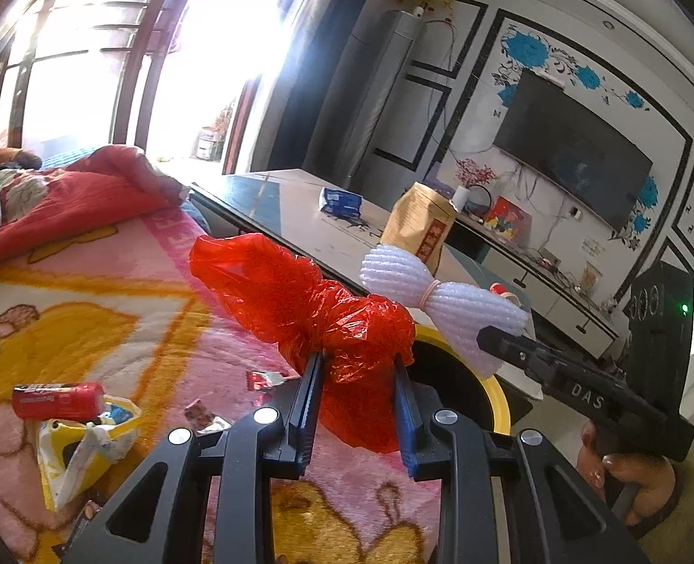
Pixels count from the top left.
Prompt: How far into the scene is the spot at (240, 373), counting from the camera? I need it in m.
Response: About 0.24 m.

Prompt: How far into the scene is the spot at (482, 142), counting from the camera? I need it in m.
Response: About 1.85 m.

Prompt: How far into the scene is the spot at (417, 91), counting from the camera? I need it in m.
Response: About 1.94 m.

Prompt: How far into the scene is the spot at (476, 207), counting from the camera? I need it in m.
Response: About 2.00 m.

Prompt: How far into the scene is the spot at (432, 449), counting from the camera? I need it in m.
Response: About 0.07 m.

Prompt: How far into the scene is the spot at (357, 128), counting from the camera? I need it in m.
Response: About 1.98 m.

